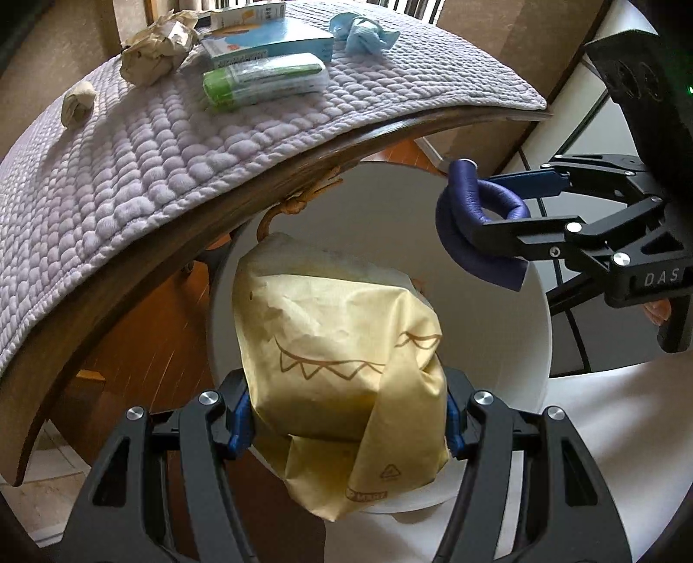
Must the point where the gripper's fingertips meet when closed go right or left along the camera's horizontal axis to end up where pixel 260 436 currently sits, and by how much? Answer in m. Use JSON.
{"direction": "left", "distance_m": 0.029}

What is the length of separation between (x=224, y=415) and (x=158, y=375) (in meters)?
0.940

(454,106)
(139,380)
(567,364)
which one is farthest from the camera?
(139,380)

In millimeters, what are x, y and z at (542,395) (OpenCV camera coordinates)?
(151, 86, 148)

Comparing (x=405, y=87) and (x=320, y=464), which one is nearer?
(x=320, y=464)

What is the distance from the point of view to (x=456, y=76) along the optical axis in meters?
0.153

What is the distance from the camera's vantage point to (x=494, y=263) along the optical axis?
0.108 m

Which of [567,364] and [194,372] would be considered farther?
[194,372]

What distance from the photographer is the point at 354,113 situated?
10.9cm

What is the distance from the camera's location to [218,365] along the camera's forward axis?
127 millimetres

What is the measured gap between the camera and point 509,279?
4.20 inches

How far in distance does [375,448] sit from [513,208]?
0.420 feet

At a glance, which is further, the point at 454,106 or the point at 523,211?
the point at 454,106

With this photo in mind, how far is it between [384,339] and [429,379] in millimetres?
17

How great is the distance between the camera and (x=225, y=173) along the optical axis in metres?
0.088

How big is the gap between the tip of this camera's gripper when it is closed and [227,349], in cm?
6.4

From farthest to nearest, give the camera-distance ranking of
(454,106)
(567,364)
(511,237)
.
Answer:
(567,364), (454,106), (511,237)

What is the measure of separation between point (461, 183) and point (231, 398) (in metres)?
0.132

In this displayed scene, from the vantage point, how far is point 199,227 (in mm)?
85

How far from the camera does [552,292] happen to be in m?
0.641

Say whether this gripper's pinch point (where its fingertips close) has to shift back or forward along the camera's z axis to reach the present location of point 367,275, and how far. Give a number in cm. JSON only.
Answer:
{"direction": "back", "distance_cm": 3.3}

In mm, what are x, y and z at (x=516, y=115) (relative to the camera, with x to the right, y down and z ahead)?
(149, -145, 160)

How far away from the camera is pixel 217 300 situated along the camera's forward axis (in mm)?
142

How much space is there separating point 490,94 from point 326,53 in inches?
5.24

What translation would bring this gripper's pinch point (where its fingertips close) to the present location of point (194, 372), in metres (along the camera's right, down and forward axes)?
(-0.503, 0.264, 0.629)

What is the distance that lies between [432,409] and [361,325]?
3.2 cm

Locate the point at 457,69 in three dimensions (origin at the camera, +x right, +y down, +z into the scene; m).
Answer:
(0.099, -0.187, 0.161)
